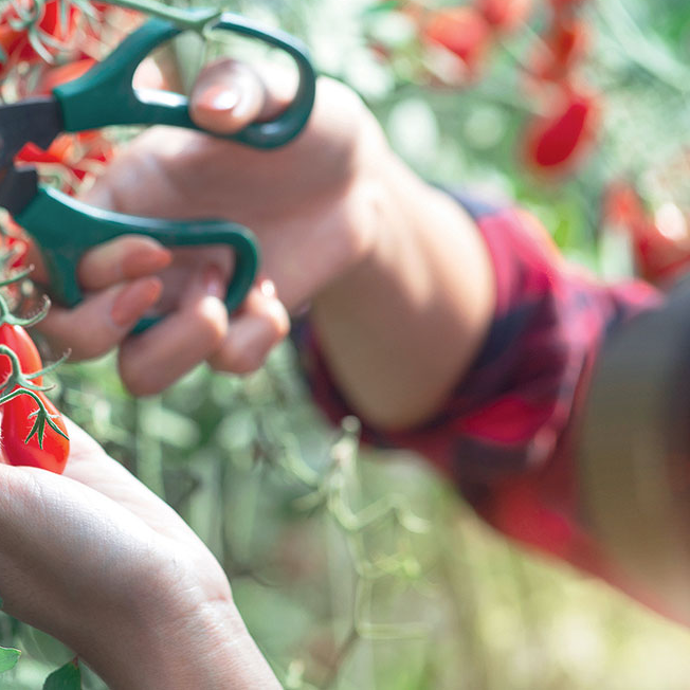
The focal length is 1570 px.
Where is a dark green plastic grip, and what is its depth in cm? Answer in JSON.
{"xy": [173, 107], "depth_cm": 62.0}
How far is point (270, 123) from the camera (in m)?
0.665
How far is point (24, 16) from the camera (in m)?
0.570
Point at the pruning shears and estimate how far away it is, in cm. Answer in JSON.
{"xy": [84, 111], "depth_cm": 59.3}
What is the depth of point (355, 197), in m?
0.775
